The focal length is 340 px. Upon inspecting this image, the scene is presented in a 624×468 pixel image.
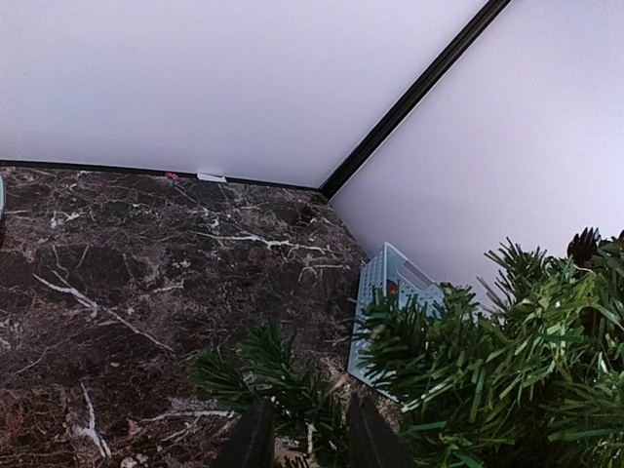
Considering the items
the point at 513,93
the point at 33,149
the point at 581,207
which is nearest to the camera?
the point at 33,149

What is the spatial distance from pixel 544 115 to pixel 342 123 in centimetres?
45.4

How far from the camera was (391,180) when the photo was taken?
803 millimetres

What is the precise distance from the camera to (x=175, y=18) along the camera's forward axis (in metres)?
0.340

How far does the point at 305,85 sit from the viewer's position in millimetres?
563

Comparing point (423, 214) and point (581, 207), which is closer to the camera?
point (581, 207)

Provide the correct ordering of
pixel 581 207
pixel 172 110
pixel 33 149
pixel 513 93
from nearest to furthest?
pixel 33 149, pixel 172 110, pixel 581 207, pixel 513 93

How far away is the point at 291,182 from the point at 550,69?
667mm

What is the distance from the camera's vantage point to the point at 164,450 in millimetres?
241

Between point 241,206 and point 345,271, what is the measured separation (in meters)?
0.235

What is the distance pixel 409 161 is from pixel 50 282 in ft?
2.465

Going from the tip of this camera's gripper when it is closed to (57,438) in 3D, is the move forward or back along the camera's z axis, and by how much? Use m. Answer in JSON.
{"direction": "forward", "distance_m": 0.094}

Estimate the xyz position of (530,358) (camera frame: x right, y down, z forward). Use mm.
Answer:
(70, 38, 82)

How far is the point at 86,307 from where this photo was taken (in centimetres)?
28.5

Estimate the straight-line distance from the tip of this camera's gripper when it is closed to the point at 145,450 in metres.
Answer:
0.240

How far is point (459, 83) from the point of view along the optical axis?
2.205ft

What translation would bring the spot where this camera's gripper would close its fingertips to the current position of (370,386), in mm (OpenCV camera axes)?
(97, 172, 367)

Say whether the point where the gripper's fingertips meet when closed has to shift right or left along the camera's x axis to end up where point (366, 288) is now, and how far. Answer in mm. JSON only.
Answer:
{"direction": "right", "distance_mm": 112}

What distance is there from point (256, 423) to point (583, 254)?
0.839ft

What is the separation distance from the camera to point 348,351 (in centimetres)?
49.1

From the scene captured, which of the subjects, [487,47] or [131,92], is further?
[487,47]

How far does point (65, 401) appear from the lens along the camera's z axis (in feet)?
0.700

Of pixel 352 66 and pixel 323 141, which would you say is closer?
pixel 352 66

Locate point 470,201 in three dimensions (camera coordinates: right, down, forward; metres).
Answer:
(0.369, -0.075, 0.676)

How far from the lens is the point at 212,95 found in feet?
1.560

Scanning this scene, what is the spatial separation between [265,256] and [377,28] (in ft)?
1.508

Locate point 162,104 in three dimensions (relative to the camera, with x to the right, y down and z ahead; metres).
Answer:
(-0.207, -0.191, 0.436)
